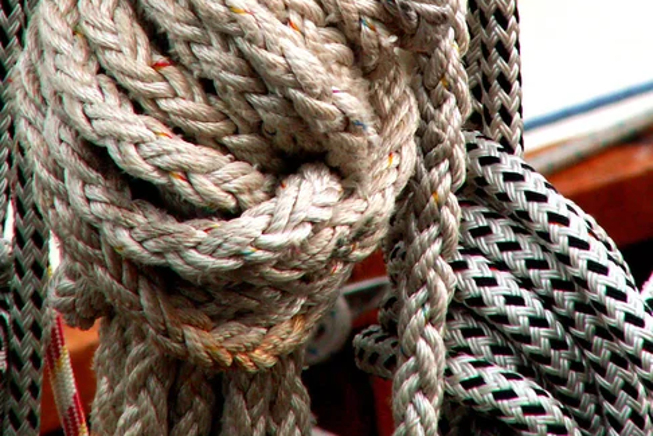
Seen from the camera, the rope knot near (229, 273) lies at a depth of 51 centimetres.
